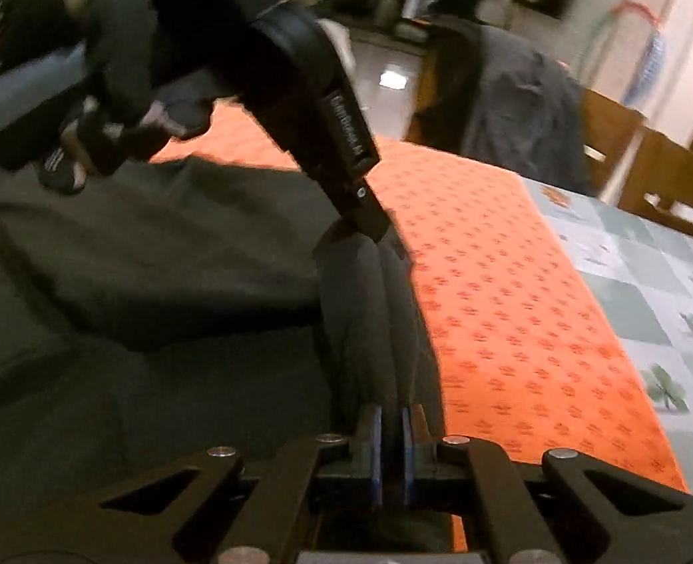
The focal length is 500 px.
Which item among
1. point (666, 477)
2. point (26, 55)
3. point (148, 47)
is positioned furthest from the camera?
point (666, 477)

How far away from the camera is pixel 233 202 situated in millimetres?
362

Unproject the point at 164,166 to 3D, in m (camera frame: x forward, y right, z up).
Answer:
(0.380, -0.149, 0.094)

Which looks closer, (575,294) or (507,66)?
(575,294)

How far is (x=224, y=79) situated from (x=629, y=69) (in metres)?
3.059

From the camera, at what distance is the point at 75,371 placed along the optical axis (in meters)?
0.214

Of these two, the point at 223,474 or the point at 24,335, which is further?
the point at 24,335

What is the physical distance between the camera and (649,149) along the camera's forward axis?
0.633m

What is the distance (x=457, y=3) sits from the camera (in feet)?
14.297

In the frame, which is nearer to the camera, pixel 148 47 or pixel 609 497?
pixel 609 497

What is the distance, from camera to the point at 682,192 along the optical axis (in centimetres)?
67.7

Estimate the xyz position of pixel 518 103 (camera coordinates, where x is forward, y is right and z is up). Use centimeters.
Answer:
(76.6, 28.5, 30.4)

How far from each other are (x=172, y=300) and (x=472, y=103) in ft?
2.352

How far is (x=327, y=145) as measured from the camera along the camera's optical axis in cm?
21.7

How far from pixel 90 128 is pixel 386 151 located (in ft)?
1.331

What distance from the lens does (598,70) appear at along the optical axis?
277.4cm

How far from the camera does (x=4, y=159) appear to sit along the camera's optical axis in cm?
16.7

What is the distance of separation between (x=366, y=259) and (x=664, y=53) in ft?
9.466

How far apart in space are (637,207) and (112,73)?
0.743 meters

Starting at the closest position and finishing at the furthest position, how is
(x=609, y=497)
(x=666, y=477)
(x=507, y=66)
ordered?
(x=609, y=497)
(x=666, y=477)
(x=507, y=66)

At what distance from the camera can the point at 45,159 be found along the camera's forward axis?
185 mm

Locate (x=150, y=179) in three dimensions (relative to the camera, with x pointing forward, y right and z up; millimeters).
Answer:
(366, -156, 81)

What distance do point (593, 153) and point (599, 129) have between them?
0.045 m
